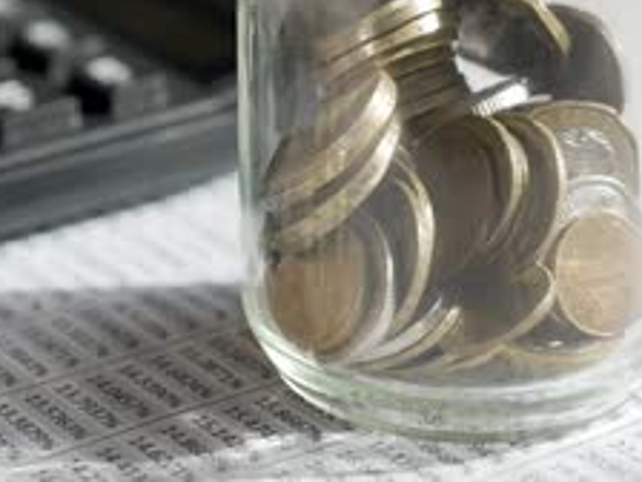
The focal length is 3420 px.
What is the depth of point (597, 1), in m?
0.471
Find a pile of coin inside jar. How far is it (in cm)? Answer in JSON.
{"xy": [460, 190], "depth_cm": 45.2}
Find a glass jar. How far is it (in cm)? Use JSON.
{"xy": [471, 12], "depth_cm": 46.2}
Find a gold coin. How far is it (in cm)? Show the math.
Pixel: (408, 236)
Edge pixels: (402, 162), (411, 322)
Apparent span = sqrt((411 - 402)^2 + (322 - 162)^2) = 160 px
Physical span ≈ 2.1 cm
Distance = focal length * physical span / apparent span = 3420 * 2.1 / 160 = 44.9 cm
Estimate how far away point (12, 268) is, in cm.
52.4
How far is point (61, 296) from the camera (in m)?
0.513
